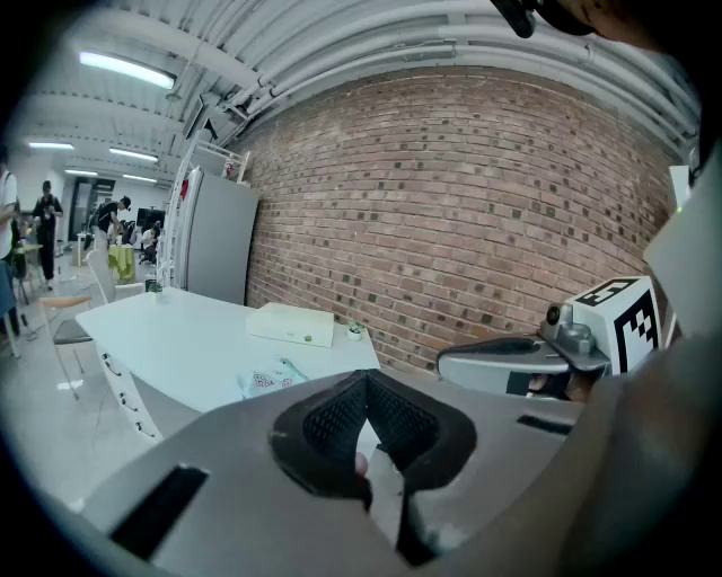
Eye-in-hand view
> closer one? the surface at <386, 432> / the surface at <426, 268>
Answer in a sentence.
The surface at <386, 432> is the nearer one.
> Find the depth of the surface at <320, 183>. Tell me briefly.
Approximately 101.0 cm.
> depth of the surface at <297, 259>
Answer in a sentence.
It's roughly 112.5 cm from the lens.
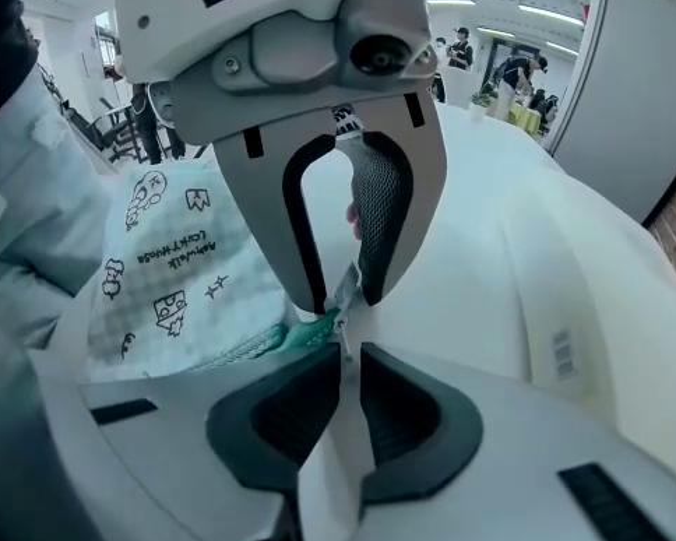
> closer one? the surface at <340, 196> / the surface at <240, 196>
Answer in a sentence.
The surface at <240, 196> is the nearer one.
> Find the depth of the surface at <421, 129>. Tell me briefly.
Approximately 9.0 cm.
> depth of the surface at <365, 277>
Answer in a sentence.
It's roughly 12.9 cm from the lens.
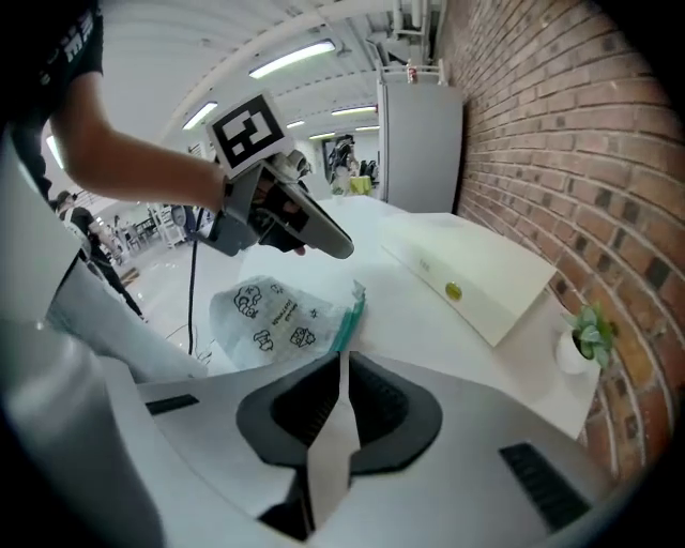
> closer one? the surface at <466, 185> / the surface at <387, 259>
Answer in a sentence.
The surface at <387, 259> is the nearer one.
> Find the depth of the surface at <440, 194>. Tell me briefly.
Approximately 102.2 cm.
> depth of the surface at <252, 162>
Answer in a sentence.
It's roughly 10.5 cm from the lens.
